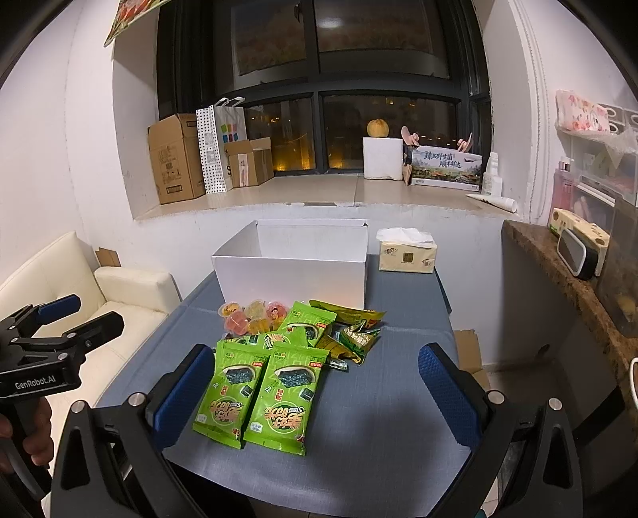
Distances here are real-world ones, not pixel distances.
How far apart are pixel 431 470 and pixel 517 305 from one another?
31.66 inches

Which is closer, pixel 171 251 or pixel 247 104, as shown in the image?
pixel 171 251

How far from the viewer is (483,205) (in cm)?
62.5

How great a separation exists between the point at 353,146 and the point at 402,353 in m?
1.02

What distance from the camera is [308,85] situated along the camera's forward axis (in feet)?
2.92

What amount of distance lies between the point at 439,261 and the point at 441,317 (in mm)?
318

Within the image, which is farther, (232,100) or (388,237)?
(232,100)

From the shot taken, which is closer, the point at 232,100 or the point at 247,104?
the point at 232,100

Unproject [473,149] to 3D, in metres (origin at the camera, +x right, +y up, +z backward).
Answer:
(0.690, 0.549, -0.795)

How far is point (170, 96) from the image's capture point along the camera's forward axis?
2.920ft

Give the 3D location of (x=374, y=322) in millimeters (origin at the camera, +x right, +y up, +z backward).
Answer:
(98, -77, -389)

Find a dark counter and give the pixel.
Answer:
[566,278]

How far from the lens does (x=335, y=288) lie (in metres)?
0.41

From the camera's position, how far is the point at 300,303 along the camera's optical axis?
414mm

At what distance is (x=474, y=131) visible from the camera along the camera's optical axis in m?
0.81

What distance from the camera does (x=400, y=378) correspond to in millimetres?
320

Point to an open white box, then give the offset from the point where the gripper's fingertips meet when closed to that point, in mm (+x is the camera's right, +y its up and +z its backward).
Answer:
(295, 274), offset (-33, 38, -284)

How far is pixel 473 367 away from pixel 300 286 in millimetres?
708

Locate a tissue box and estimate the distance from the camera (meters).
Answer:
[406,257], 0.537 meters

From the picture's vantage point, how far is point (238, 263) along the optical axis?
430mm
